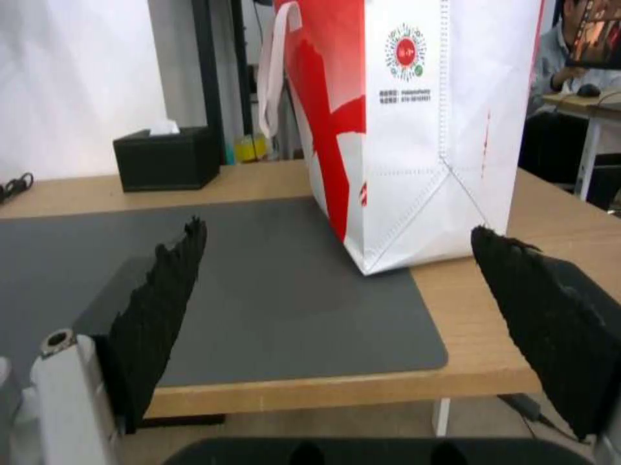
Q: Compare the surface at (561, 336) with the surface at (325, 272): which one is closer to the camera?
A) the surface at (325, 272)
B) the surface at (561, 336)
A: B)
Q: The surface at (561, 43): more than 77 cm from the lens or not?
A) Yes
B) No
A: A)
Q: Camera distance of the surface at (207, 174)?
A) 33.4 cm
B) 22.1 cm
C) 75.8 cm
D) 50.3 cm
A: C)
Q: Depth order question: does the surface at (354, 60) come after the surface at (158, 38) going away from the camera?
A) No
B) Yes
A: A)
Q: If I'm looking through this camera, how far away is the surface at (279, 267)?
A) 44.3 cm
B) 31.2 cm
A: A)
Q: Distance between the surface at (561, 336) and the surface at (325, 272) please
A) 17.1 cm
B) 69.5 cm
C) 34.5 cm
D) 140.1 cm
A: C)
